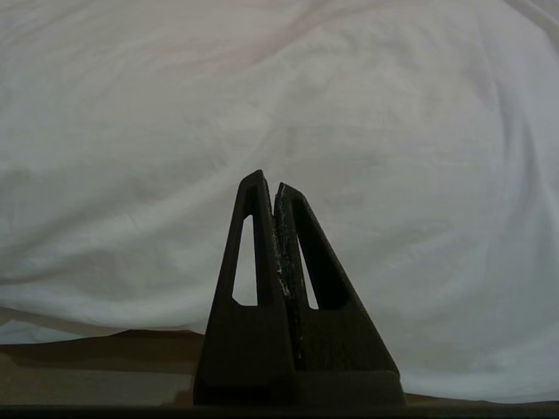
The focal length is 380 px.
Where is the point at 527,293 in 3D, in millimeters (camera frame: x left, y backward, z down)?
(-188, -304, 65)

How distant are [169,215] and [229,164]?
0.063m

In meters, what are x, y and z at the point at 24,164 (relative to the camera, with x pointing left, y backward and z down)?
(0.204, -0.281, -0.036)

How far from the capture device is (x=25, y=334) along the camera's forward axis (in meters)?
0.426

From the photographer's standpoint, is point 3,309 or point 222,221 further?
point 3,309

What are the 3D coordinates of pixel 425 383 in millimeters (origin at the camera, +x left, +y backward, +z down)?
(-131, -350, 157)

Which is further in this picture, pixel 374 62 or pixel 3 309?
pixel 3 309

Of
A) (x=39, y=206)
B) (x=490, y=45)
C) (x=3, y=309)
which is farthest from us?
(x=3, y=309)

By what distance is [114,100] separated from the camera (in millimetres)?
300

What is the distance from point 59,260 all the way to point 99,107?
133 mm

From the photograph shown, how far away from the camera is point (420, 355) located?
0.329 meters

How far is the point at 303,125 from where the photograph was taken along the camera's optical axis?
0.312m

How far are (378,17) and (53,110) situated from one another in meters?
0.315

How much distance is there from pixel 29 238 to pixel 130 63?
0.566ft

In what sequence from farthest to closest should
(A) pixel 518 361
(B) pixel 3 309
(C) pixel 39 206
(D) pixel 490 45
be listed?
1. (B) pixel 3 309
2. (D) pixel 490 45
3. (A) pixel 518 361
4. (C) pixel 39 206

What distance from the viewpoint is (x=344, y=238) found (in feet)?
0.991

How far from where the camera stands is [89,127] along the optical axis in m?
0.290

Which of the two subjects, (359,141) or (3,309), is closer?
(359,141)

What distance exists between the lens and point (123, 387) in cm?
69.4

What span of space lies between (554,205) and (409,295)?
0.137 meters

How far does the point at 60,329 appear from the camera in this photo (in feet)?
1.382

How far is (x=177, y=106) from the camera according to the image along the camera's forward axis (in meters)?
0.304

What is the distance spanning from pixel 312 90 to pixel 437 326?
0.712 feet
